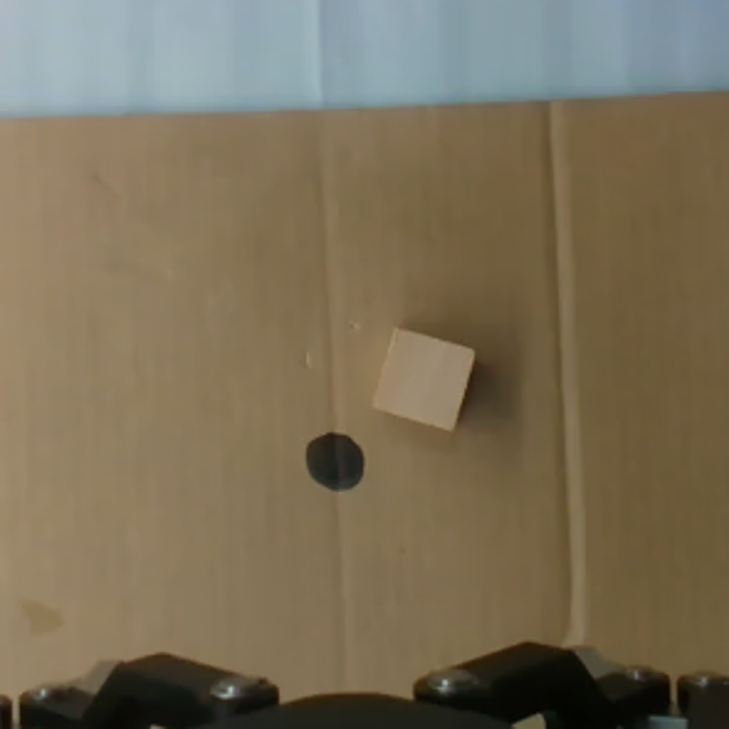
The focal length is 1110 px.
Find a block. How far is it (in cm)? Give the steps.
Pixel: (421, 391)
Edge pixels: (383, 367), (466, 391)
Apparent size = √((466 − 383)² + (391 − 367)²) = 86 px
Physical size ≈ 3.1 cm
Distance from the camera = focal length × physical size ÷ apparent size = 1110 × 3.1 ÷ 86 = 40.0 cm
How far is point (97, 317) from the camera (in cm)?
41.5
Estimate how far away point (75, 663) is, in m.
0.414
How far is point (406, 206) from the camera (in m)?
0.418
